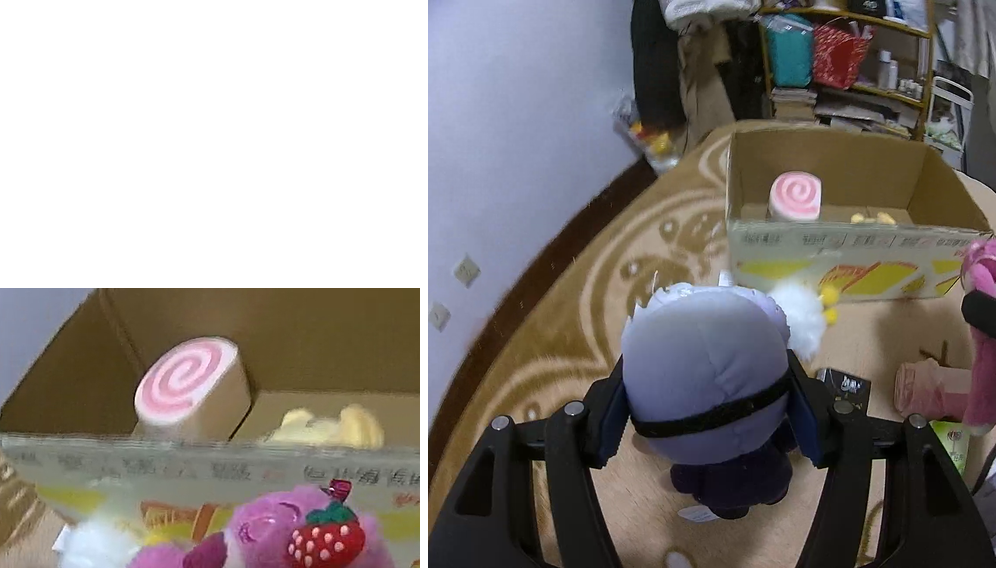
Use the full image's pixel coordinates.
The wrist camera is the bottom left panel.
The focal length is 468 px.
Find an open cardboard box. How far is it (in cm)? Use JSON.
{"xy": [257, 467], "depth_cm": 17.4}
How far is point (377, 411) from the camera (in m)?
0.303
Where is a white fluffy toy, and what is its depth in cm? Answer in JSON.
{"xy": [95, 565], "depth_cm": 23.3}
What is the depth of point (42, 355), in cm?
24.8
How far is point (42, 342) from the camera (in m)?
1.120
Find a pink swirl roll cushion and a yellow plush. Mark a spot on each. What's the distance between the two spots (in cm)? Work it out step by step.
Pink swirl roll cushion: at (193, 388), depth ≈ 27.6 cm
Yellow plush: at (333, 429), depth ≈ 25.4 cm
Gap in the image plane ≈ 8.5 cm
Depth gap = 27.6 - 25.4 = 2.2 cm
Straight-line distance = √(gap in the image plane² + depth gap²) = √(8.5² + 2.2²) = 8.8 cm
